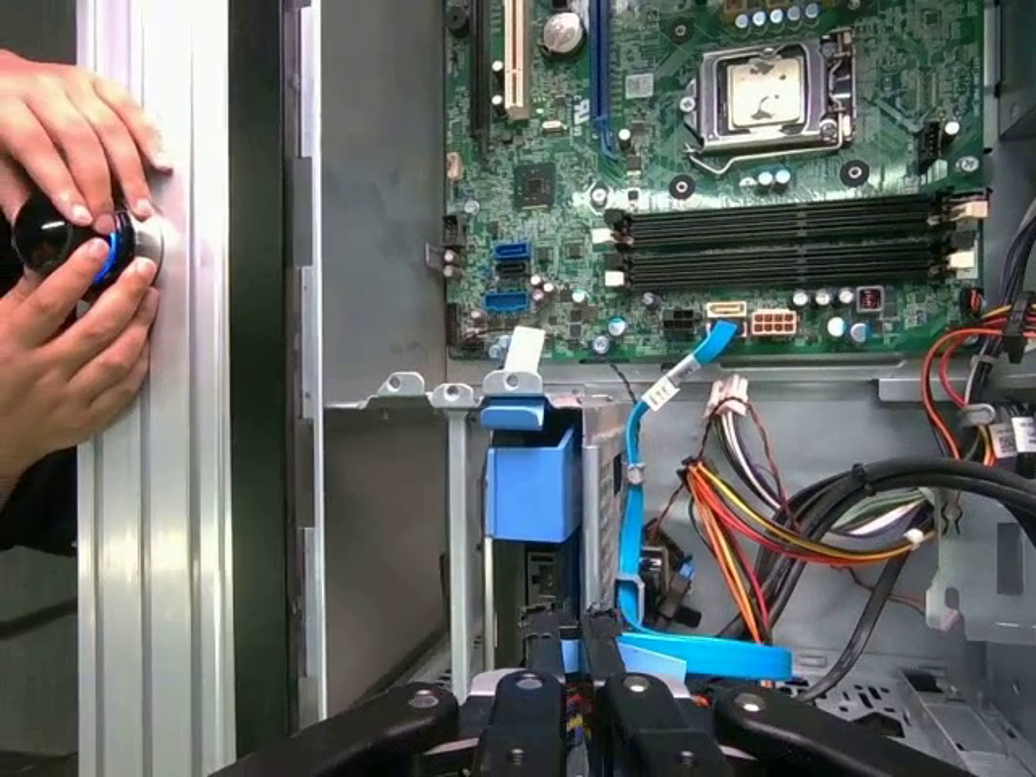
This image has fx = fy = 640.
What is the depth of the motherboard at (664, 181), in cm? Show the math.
True size ~ 24.5 cm
Endpoints: (447, 181), (983, 181)
Size in pixels = 983 - 447 = 536 px
Depth = focal length * true size / size in pixels = 640 * 24.5 / 536 = 29.3 cm
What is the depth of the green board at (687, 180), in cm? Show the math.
True size ~ 24.4 cm
Endpoints: (450, 180), (983, 180)
Size in pixels = 983 - 450 = 533 px
Depth = focal length * true size / size in pixels = 640 * 24.4 / 533 = 29.3 cm
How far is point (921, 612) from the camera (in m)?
0.288
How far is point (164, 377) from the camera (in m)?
0.409
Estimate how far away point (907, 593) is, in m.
0.291
